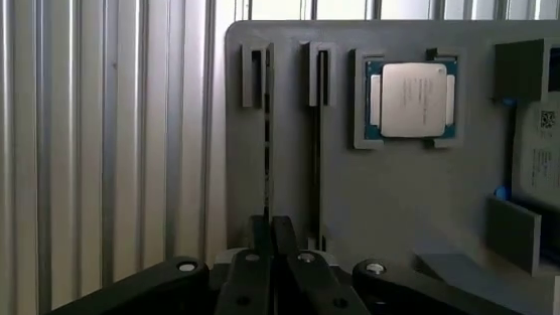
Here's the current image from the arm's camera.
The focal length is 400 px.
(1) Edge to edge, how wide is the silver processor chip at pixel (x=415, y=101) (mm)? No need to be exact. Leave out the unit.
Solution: 40
